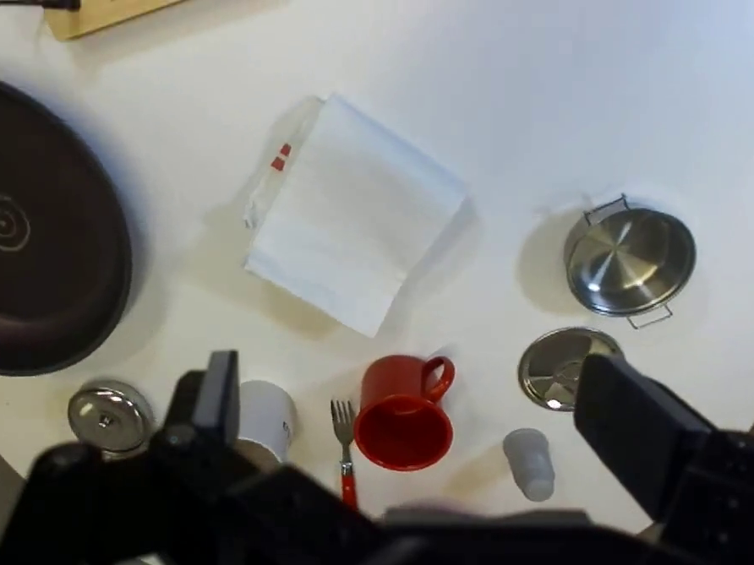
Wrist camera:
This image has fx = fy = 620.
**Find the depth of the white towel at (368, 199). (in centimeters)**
About 54.6 centimeters

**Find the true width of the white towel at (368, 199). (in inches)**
About 5.6 inches

